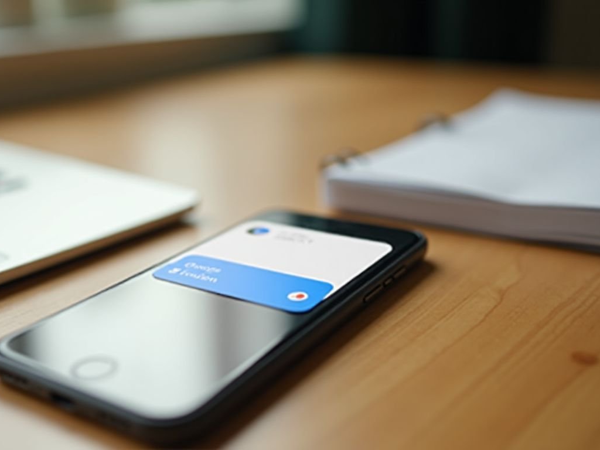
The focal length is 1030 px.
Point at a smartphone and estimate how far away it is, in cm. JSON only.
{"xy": [207, 324], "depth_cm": 31.9}
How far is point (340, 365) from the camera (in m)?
0.316
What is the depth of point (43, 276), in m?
0.385
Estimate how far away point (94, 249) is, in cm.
40.2
